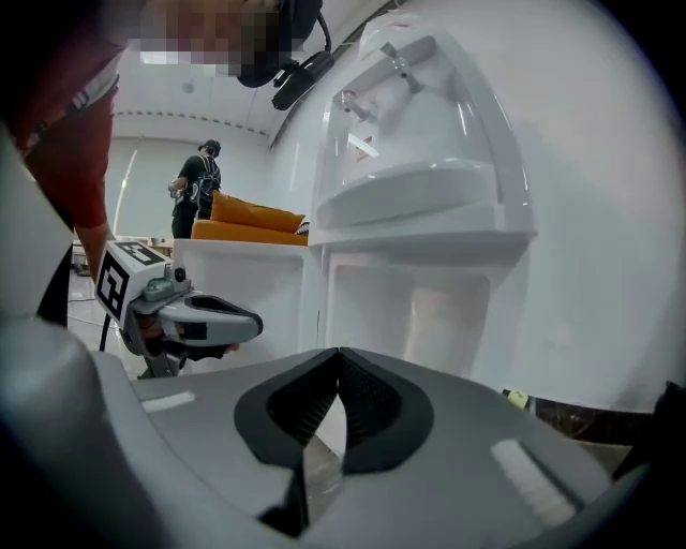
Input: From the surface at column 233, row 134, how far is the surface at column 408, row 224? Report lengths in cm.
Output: Just about 411.9 centimetres.
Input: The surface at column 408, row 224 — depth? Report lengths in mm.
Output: Depth: 140 millimetres.
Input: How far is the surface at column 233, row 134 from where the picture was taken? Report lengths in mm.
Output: Roughly 2326 millimetres.
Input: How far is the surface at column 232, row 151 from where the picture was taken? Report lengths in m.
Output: Roughly 2.361 metres from the viewpoint.
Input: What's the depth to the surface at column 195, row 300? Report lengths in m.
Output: About 0.148 metres from the camera.
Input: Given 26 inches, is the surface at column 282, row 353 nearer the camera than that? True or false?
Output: true
